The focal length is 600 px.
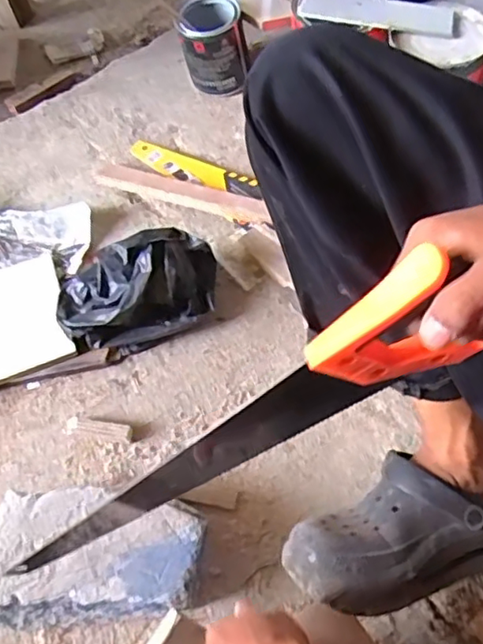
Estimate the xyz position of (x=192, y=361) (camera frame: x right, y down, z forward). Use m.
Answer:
(-0.060, 0.048, 0.787)

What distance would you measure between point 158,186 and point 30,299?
246 millimetres

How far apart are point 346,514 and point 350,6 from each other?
754mm

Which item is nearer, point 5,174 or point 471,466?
point 471,466

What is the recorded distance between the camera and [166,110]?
3.383 feet

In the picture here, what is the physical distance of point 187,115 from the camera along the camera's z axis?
1.026 metres

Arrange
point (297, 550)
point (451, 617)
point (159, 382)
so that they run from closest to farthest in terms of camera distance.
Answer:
point (297, 550)
point (451, 617)
point (159, 382)

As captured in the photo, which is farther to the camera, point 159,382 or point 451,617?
point 159,382

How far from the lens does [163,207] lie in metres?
0.916

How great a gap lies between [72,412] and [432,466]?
1.418 ft

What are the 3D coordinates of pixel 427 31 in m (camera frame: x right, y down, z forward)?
(0.284, -0.447, 0.872)

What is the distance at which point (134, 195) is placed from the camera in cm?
93.8

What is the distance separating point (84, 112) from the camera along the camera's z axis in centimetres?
103.2

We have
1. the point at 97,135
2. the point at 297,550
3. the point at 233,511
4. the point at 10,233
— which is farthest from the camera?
the point at 97,135

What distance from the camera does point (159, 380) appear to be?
77.9 cm

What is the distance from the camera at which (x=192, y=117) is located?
1023 millimetres

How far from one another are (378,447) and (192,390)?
23.5cm

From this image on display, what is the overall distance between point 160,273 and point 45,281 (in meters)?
0.193

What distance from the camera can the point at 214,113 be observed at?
1022mm

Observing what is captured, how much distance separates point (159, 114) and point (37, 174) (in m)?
0.225

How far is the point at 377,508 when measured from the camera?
1.933 ft

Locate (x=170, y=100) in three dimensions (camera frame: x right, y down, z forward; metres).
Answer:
(-0.122, -0.385, 1.042)

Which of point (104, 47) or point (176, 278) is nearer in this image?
point (176, 278)
